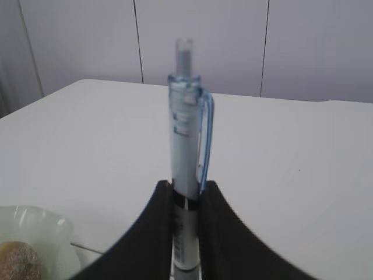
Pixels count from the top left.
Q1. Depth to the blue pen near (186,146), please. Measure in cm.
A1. 9.8

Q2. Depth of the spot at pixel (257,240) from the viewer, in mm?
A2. 76

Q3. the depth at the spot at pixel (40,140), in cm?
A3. 63.5

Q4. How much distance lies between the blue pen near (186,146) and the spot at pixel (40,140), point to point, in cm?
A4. 62.7

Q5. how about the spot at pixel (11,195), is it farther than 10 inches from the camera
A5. Yes

